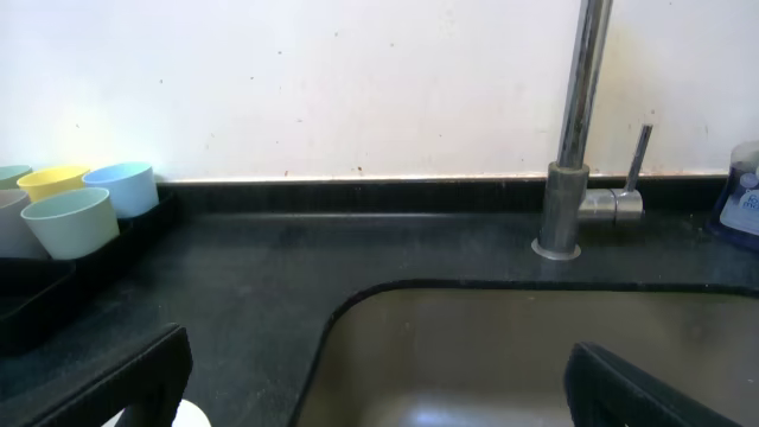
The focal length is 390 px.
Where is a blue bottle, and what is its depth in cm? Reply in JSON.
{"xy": [740, 195], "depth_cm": 36.9}
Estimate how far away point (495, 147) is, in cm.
45.4
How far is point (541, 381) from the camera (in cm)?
33.8
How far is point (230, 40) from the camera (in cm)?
43.5
